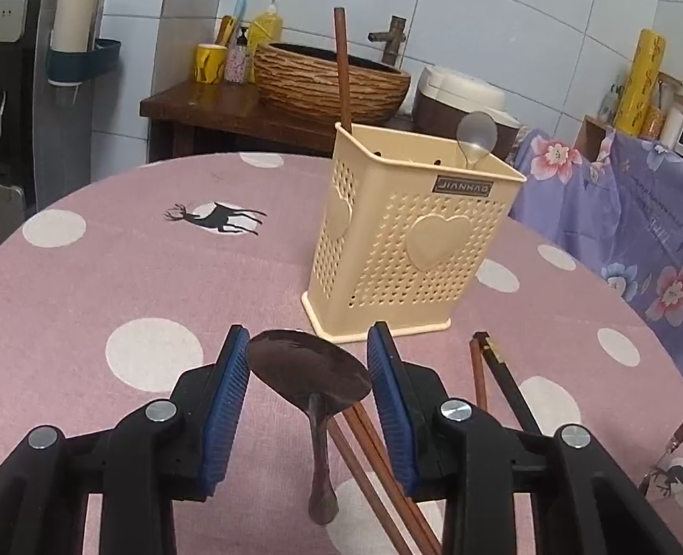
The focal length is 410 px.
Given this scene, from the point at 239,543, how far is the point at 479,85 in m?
0.804

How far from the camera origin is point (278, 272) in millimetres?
374

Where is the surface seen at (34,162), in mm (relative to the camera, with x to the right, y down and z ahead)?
(-624, -218, 632)

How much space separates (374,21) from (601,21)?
80.7 centimetres

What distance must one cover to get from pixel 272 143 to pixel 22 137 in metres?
0.542

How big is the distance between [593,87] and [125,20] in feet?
4.729

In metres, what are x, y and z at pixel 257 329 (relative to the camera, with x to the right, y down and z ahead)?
(-0.064, 0.041, 0.309)

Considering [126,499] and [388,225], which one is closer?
[126,499]

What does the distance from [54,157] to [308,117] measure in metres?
0.581

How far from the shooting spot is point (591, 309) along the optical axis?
46.5 cm

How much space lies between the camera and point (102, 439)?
0.071 metres

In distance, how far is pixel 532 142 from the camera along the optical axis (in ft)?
2.781

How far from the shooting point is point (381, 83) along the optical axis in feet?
2.570

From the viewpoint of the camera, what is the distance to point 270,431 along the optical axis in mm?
240

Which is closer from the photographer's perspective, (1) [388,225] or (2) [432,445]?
(2) [432,445]

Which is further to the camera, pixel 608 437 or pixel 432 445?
pixel 608 437

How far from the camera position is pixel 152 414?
0.243ft

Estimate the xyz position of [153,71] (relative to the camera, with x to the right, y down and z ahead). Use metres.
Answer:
(-0.422, -0.457, 0.761)

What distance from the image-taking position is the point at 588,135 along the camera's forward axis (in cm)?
116.2

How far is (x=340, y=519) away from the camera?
0.663 ft

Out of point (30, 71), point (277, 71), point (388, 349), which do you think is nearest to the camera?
point (388, 349)

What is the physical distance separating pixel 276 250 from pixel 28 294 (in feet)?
0.786

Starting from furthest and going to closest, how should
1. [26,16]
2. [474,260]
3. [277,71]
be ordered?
[277,71] > [26,16] > [474,260]
